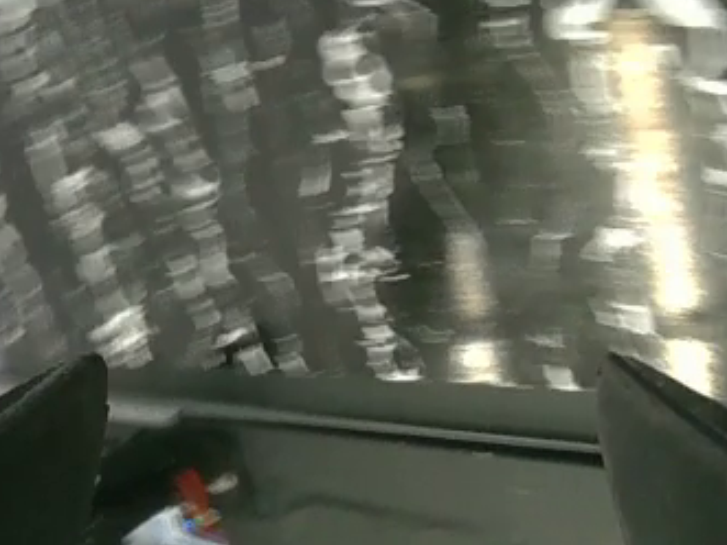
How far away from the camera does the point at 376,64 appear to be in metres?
0.45

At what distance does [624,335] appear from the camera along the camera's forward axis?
41.2 centimetres

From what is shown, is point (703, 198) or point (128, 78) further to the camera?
point (128, 78)

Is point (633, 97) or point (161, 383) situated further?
point (161, 383)

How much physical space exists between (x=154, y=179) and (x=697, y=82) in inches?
14.62

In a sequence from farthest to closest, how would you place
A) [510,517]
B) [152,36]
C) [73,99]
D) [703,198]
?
1. [73,99]
2. [152,36]
3. [510,517]
4. [703,198]

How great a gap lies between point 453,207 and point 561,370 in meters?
0.10

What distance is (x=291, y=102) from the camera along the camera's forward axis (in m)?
0.49

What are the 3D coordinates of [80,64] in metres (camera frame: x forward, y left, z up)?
(0.602, 0.200, 0.146)

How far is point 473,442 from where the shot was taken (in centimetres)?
49.7

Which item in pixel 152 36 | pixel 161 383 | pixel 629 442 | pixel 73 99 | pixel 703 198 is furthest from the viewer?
pixel 161 383

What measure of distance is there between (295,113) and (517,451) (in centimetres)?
22.8

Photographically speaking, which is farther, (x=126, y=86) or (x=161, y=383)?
(x=161, y=383)

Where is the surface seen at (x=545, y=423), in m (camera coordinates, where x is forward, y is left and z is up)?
(0.459, -0.097, -0.080)

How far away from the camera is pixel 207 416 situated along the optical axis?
64.8cm

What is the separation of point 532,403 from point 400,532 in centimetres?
15.2

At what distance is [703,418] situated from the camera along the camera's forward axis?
113 mm

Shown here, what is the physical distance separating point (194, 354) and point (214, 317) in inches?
1.86

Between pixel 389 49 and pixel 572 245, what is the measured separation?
0.14 m

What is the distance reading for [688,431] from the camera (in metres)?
0.11

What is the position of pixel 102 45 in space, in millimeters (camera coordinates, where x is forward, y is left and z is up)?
(579, 177, 154)

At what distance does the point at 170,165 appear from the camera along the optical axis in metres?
0.58

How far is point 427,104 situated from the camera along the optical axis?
1.430ft
